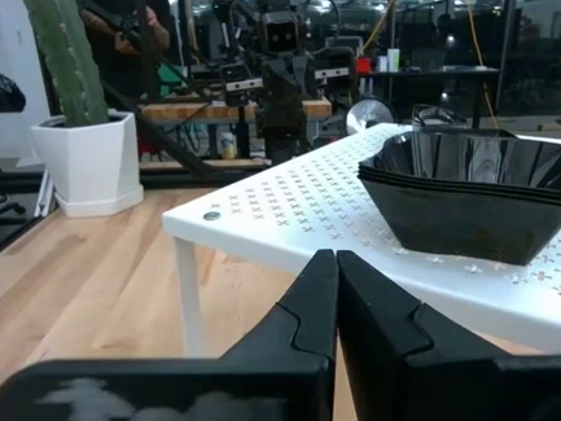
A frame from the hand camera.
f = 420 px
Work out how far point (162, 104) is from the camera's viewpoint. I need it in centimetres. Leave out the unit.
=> 188.0
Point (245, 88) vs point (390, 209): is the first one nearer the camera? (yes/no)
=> no
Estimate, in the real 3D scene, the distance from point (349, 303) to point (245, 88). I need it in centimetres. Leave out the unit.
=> 52.1
